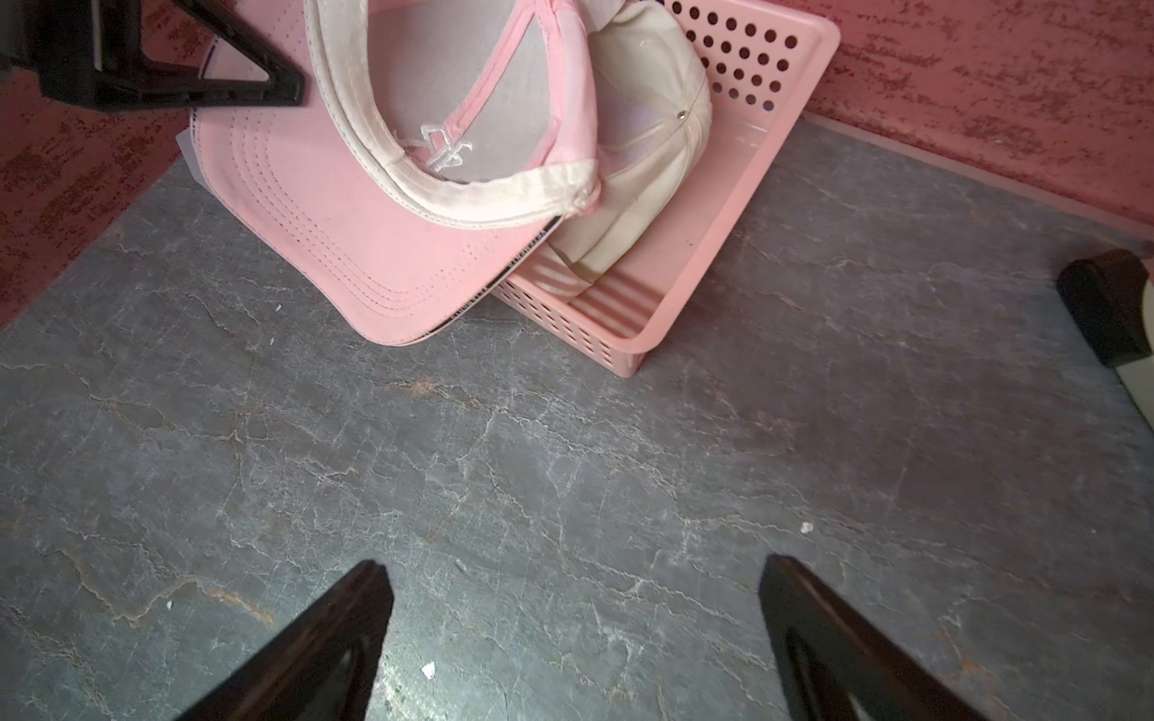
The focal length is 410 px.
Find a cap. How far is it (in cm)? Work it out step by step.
Location: (406, 184)
Opposite edges: (201, 172), (595, 172)
Size in pixels = 595 − 201 = 394 px
Real size ≈ 21.1 cm
Distance from the camera = focal length × real size ÷ size in pixels = 410 × 21.1 ÷ 394 = 22.0 cm
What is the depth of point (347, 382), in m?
0.316
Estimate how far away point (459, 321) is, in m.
0.321
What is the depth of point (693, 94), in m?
0.275
